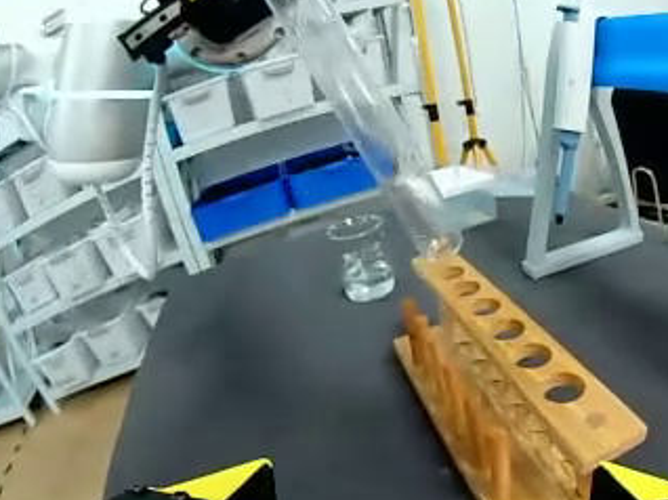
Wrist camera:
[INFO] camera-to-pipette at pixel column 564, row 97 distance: 0.334 m
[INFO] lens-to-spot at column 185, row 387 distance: 0.447 m
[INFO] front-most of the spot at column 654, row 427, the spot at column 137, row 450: The spot at column 654, row 427
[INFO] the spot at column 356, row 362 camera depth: 0.399 m
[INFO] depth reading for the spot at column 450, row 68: 2.284 m
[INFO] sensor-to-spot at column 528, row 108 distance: 2.444 m
